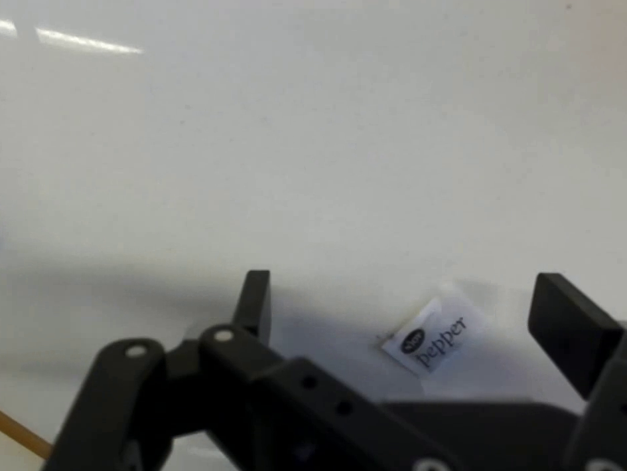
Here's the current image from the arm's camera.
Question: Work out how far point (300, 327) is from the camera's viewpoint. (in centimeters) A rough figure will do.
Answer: 20 centimetres

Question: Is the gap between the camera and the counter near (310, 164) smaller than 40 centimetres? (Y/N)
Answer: Y

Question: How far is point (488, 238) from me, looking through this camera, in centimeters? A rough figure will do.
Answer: 18 centimetres

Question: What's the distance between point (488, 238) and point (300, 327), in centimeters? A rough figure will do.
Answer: 8 centimetres

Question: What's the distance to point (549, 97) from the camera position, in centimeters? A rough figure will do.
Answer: 17 centimetres

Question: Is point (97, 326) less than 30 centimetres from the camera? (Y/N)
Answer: Y

